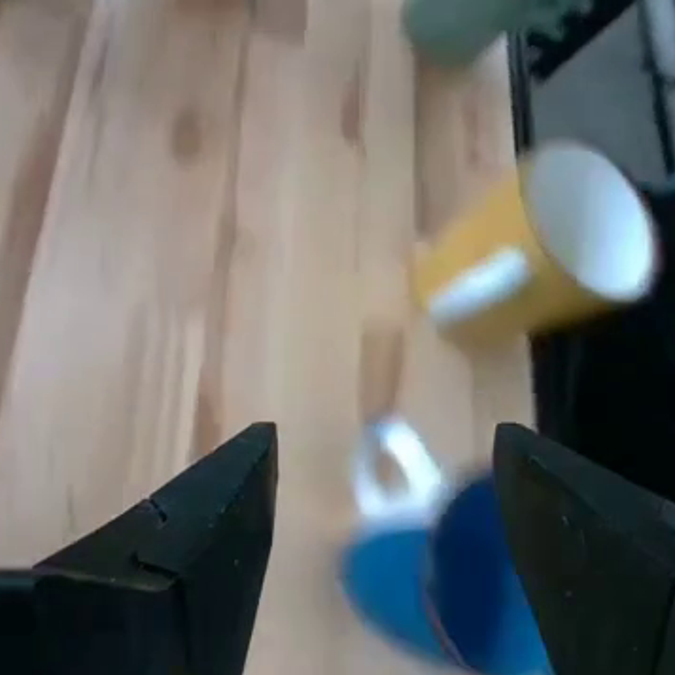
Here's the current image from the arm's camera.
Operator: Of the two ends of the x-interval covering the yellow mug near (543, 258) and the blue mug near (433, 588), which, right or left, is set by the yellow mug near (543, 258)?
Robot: right
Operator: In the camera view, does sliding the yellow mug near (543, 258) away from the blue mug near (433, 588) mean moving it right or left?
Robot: right
